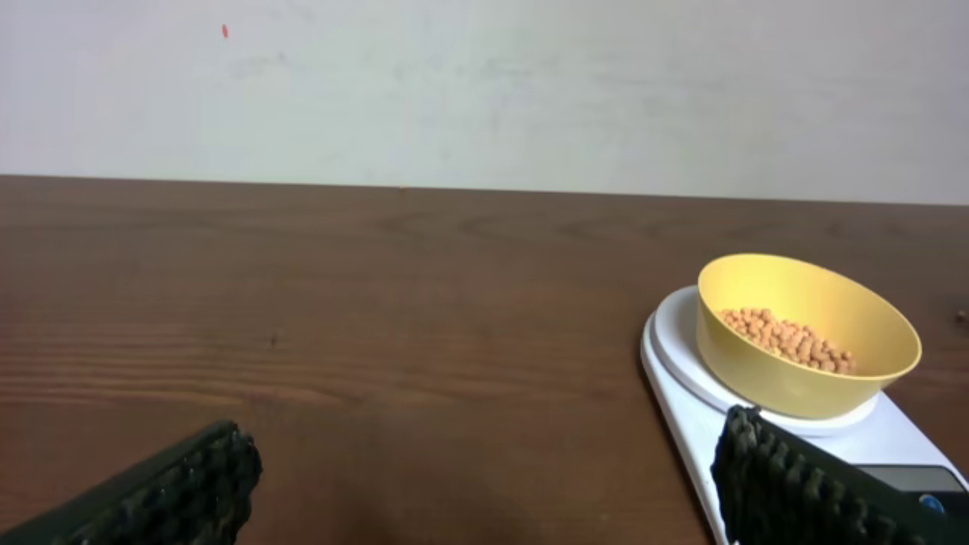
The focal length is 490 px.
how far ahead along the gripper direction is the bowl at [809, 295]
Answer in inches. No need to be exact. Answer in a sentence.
The remaining forward travel before the fingers are even with the bowl is 9 inches.
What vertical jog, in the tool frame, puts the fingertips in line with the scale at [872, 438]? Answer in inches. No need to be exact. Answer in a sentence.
In the gripper's own frame, the vertical correction needed to align with the scale at [872, 438] is 6 inches down.
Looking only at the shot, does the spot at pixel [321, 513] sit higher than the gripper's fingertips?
No.
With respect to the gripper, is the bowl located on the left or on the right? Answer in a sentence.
To reach the bowl, the hand has to go right.
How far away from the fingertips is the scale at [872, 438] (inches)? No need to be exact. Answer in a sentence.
The scale sits 12 inches from the gripper's fingertips.
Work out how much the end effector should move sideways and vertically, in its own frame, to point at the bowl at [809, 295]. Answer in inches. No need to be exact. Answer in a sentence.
The alignment correction needed for the bowl at [809, 295] in the gripper frame is 9 inches right and 4 inches down.
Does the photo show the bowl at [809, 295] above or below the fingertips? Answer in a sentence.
The bowl at [809, 295] appears above the fingertips in the photo.
